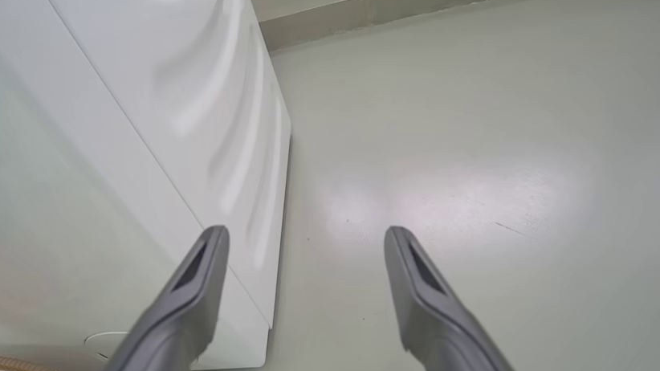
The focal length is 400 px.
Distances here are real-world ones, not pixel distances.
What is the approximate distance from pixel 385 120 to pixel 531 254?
320 mm

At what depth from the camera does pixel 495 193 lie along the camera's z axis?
534 mm

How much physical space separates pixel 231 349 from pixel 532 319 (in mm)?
298

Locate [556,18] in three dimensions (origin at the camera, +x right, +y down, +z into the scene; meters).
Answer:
(0.443, -0.329, 0.796)

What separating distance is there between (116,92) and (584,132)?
59.6 cm

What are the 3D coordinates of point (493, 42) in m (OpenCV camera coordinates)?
(0.315, -0.280, 0.786)

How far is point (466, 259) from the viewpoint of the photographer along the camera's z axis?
47.6cm

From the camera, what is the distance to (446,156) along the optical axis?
0.599 m

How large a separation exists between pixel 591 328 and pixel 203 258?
43.3 cm

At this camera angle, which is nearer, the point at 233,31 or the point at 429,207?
the point at 233,31

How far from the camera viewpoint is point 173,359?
67mm

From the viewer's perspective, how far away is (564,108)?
2.018ft

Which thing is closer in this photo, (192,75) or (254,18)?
(192,75)

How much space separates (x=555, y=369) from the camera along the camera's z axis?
0.380 metres

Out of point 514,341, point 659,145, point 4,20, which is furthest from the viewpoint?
point 659,145

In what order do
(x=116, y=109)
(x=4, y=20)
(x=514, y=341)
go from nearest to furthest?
(x=4, y=20)
(x=116, y=109)
(x=514, y=341)

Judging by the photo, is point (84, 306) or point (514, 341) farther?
point (514, 341)

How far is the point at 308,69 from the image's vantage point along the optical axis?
0.859 meters

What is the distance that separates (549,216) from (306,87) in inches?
19.88

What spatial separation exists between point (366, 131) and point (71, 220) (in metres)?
0.521

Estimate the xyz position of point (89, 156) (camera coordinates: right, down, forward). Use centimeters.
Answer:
(-12.6, -1.5, 19.5)

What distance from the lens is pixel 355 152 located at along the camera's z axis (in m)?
0.644

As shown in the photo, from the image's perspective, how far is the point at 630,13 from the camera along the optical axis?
0.751 meters
